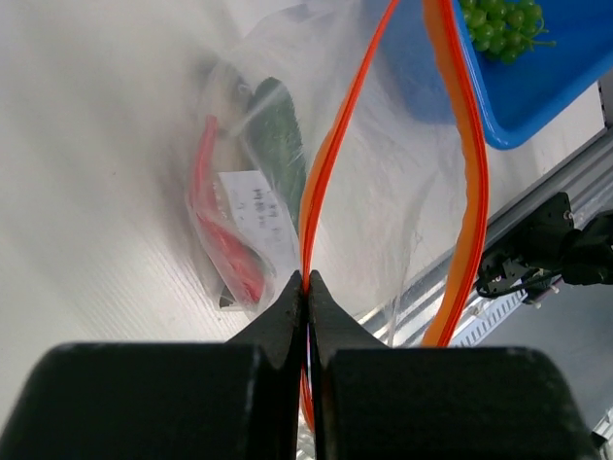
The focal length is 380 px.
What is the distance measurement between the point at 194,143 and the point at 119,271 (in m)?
0.130

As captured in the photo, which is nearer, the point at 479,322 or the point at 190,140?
the point at 190,140

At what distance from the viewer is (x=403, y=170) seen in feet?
1.454

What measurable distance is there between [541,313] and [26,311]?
669 millimetres

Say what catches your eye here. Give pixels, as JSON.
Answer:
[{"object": "orange zipper", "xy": [325, 161]}]

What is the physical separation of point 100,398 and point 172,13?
1.177 feet

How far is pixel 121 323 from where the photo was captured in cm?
33.6

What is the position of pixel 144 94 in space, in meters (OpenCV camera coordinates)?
(-0.136, -0.114, 0.320)

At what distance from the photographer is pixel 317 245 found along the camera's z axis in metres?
0.410

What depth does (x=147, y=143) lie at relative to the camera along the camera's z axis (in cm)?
32.7

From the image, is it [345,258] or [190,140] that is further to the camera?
[345,258]

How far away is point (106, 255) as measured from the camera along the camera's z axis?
1.064 ft

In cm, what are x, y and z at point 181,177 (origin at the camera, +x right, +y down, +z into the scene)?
(-11.2, -4.8, 34.3)

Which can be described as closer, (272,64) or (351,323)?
(351,323)

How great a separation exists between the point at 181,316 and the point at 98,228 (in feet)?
0.352

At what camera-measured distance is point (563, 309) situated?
62.8cm

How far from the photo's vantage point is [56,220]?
30.5 centimetres

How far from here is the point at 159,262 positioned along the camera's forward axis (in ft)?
1.130
